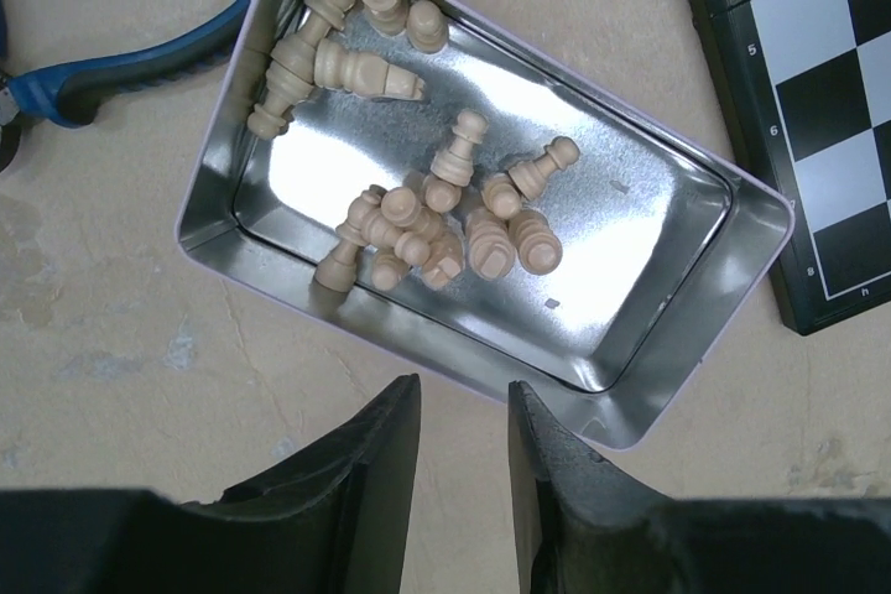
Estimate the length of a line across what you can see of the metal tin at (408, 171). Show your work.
Real size ~ 19.3 cm
Edge pixels: (224, 84), (725, 322)
Size in pixels = sqrt((725 - 224)**2 + (322 - 84)**2) = 555 px
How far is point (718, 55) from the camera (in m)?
0.201
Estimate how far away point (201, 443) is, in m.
0.264
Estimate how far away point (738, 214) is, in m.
0.224
